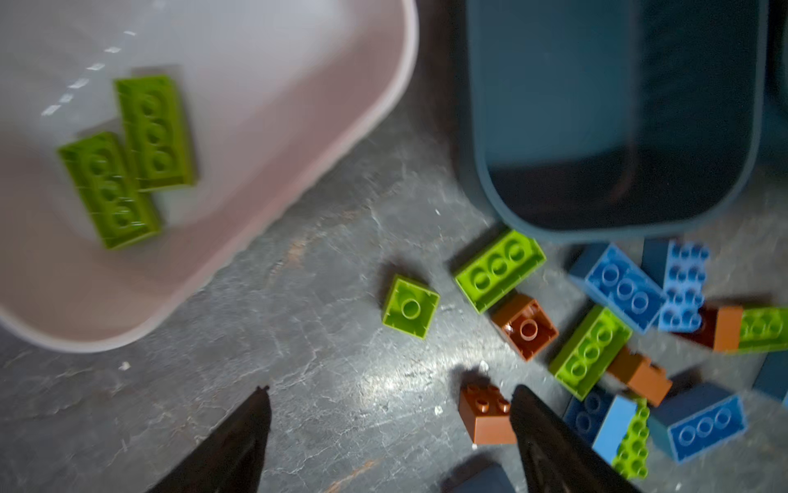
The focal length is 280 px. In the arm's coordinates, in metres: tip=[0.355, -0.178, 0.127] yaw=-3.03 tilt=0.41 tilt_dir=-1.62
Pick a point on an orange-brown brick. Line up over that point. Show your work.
Orange-brown brick: pixel (485, 406)
Going straight down, the gripper lands at: (377, 307)
Gap right in the image ~ 0.076 m
Gap up in the image ~ -0.062 m
Image right, in the arm's axes = (cos(yaw), sin(yaw)) = (cos(-3.03), sin(-3.03)) = (-0.994, -0.111)
Image up, in the arm's axes = (-sin(yaw), cos(yaw)) = (0.111, -0.994)
Move = gap right * image right + gap up * image up = 0.076 * (-0.994, -0.111) + (-0.062) * (0.111, -0.994) = (-0.082, 0.053) m
New position = tip + move = (0.355, -0.178) + (-0.082, 0.053) = (0.273, -0.125) m
Length of the move = sqrt((-0.082)**2 + 0.053**2) = 0.098 m
Lined up before moving (within 0.02 m)? 0.098 >= 0.02, so no
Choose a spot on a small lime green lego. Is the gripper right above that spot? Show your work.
Small lime green lego: pixel (411, 300)
Going straight down, the gripper lands at: (377, 307)
Gap right in the image ~ 0.023 m
Gap up in the image ~ 0.010 m
Image right, in the arm's axes = (cos(yaw), sin(yaw)) = (cos(-3.03), sin(-3.03)) = (-0.994, -0.111)
Image up, in the arm's axes = (-sin(yaw), cos(yaw)) = (0.111, -0.994)
Move = gap right * image right + gap up * image up = 0.023 * (-0.994, -0.111) + 0.010 * (0.111, -0.994) = (-0.022, -0.012) m
New position = tip + move = (0.355, -0.178) + (-0.022, -0.012) = (0.333, -0.190) m
Length of the move = sqrt((-0.022)**2 + (-0.012)**2) = 0.025 m
Lined up (within 0.02 m)? 0.025 >= 0.02, so no
